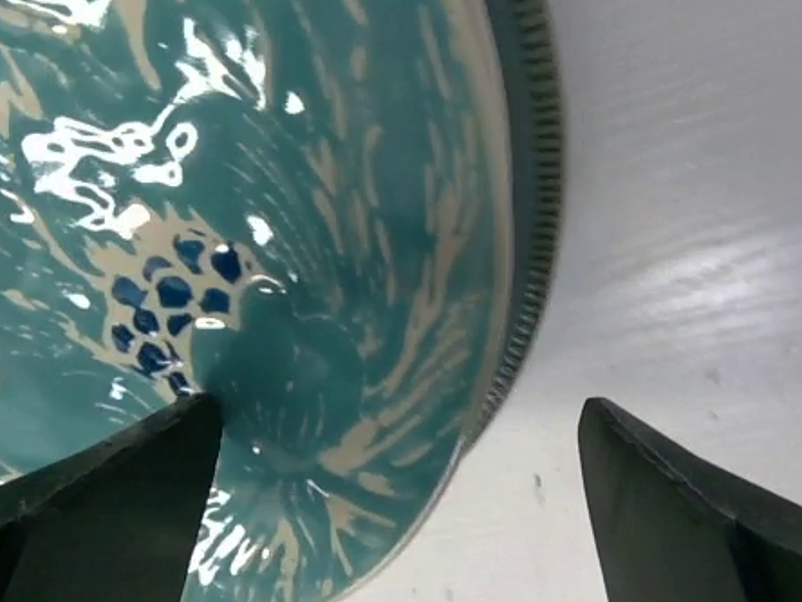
[request] Question for the scene: gripper goes 1 centimetre ahead in its facing direction — is the plate located at (x=165, y=147) still beyond it?
[A] No [B] Yes
[reply] B
[request] Tell me if the tool tip is pointed at the plate located at (x=165, y=147) with no more than 4 centimetres of miss.
[A] Yes [B] No
[reply] B
